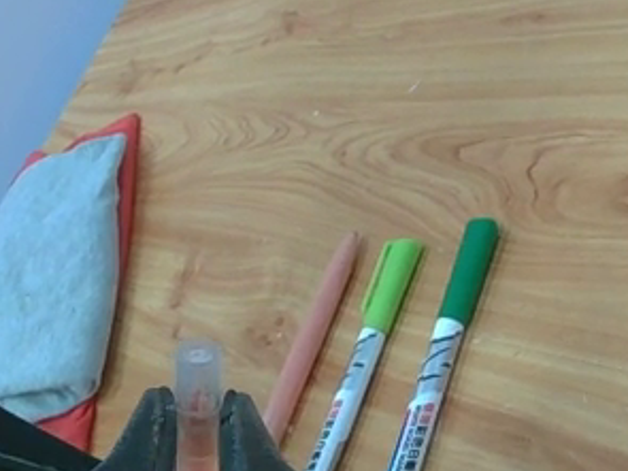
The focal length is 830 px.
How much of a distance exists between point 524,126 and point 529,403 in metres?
0.121

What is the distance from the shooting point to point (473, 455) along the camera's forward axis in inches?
11.19

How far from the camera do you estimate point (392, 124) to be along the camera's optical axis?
0.407m

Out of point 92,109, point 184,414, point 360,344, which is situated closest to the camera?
point 184,414

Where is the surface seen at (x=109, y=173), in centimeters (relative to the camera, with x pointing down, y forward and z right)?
(-4.0, 52.9, -13.3)

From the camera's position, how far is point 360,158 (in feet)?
1.345

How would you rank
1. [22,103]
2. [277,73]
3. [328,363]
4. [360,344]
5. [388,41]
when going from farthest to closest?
[22,103], [277,73], [388,41], [328,363], [360,344]

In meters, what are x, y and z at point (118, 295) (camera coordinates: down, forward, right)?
(0.036, 0.497, -0.120)

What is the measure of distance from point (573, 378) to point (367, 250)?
120 millimetres

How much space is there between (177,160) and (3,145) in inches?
11.70

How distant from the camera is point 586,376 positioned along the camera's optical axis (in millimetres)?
274

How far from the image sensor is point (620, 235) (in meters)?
0.294

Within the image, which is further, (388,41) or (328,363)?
(388,41)

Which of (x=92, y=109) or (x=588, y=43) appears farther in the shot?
(x=92, y=109)

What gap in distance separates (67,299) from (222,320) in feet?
0.375

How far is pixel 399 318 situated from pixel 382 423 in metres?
0.045

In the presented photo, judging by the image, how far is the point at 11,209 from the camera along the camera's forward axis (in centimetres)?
56.3

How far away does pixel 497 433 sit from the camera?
282 mm

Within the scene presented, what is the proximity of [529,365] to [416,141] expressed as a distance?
5.30 inches

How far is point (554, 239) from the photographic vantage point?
311 millimetres

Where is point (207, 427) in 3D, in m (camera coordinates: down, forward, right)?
(0.033, 0.138, -0.018)

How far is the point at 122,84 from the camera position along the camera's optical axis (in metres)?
0.666

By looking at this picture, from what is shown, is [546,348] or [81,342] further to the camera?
[81,342]
